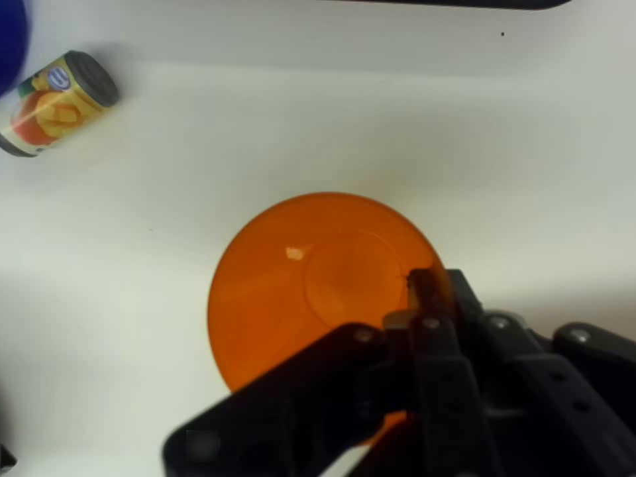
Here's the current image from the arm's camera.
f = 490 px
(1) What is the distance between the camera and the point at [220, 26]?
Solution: ~234 mm.
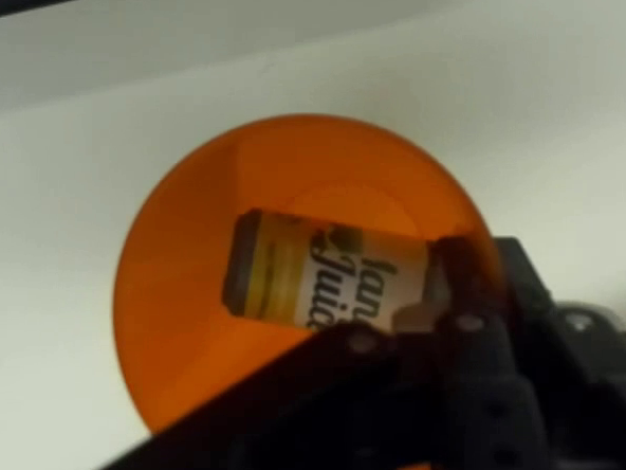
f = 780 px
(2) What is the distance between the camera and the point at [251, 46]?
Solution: ~249 mm.
